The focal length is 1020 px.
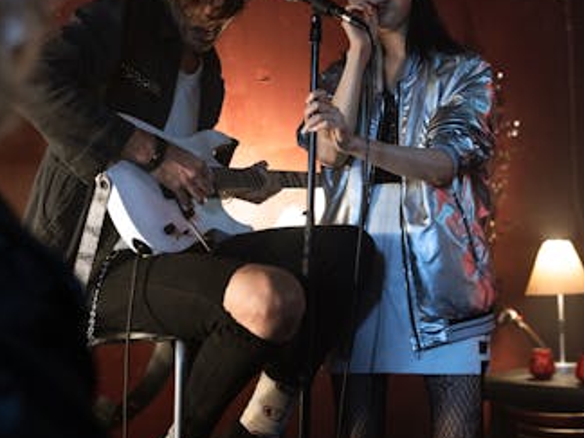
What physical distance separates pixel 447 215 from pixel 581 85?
3462 millimetres

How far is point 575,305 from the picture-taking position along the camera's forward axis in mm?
5285

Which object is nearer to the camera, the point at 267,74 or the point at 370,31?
the point at 370,31

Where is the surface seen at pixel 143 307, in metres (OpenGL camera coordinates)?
(-0.30, -0.17, -2.06)

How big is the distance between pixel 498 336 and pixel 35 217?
3.11m

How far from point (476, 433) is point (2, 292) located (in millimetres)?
1765

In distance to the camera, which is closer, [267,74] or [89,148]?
[89,148]

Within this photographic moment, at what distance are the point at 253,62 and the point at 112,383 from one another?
1188mm

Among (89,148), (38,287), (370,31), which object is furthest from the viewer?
(370,31)

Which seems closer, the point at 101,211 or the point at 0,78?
the point at 0,78

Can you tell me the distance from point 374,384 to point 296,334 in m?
0.47

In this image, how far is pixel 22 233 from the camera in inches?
32.8

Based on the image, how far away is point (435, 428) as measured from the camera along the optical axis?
2409mm

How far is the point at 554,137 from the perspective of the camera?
5.26 metres

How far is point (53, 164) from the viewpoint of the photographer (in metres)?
2.11

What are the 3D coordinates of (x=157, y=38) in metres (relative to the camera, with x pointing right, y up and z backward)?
(-0.30, 0.40, -2.26)

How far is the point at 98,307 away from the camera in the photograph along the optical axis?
2.12 m

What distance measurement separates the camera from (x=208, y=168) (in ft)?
7.16

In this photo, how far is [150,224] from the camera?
6.87 feet

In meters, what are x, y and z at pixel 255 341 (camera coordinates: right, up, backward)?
(-0.07, -0.24, -2.01)

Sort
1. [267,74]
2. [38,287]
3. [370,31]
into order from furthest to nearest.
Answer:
[267,74] > [370,31] > [38,287]

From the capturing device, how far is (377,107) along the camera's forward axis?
2562mm

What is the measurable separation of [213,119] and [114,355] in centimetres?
73
